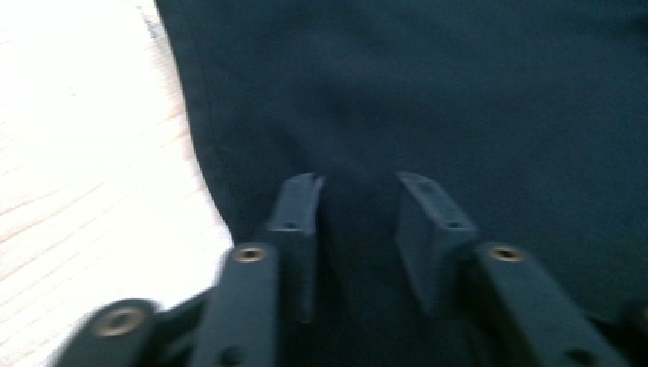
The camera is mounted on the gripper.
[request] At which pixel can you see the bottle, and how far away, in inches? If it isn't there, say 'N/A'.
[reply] N/A
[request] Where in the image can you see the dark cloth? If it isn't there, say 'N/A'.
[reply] [459, 92]
